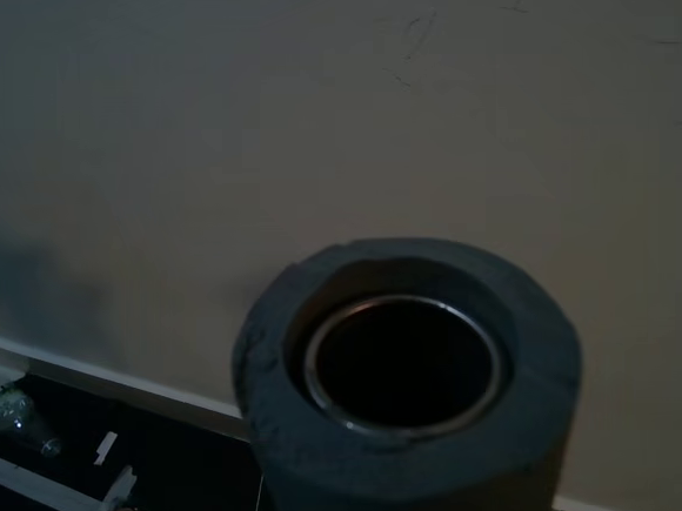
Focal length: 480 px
Which of the spot at (145,42) and the spot at (27,490) is at the front, depth-wise?
the spot at (145,42)
Which of the spot at (109,358) and the spot at (380,92) is at the front, depth-wise?
the spot at (380,92)
Which of the spot at (569,145) and the spot at (34,418) is at the front, depth-wise?
the spot at (569,145)
